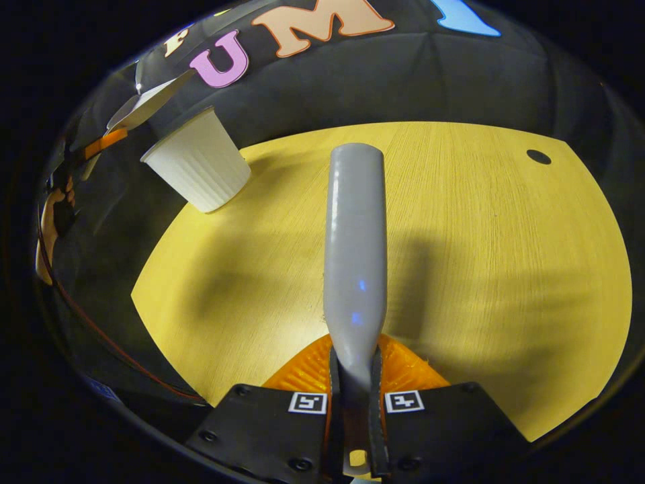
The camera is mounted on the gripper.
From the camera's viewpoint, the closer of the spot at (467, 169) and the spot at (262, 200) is the spot at (467, 169).
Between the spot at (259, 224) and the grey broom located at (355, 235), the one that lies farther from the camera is the spot at (259, 224).
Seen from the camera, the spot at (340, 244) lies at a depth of 105 mm.
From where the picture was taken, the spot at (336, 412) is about 61 mm away.
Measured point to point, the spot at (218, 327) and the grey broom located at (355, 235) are 212 mm apart.
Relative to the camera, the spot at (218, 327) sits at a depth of 218 mm.
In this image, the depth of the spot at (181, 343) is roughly 231 mm.
